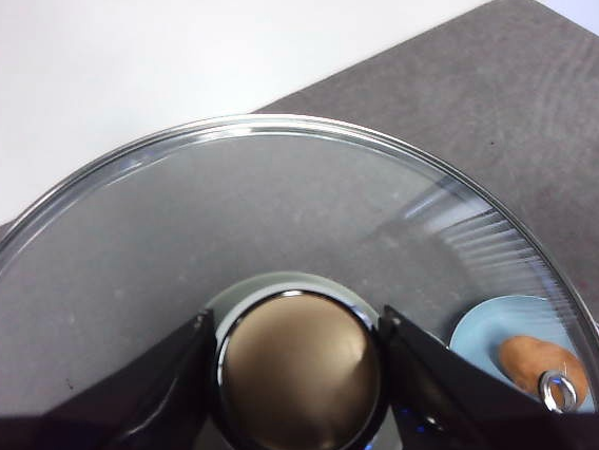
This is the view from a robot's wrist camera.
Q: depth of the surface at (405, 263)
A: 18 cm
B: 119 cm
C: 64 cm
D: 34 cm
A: C
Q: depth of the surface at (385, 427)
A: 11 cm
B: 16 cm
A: B
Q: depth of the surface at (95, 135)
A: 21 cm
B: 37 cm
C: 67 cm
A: C
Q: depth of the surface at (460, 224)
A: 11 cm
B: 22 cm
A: B
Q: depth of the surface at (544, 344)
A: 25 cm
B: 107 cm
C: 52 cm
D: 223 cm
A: C
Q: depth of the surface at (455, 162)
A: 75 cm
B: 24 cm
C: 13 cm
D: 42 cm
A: A
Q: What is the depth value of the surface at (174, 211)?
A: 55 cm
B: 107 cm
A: A
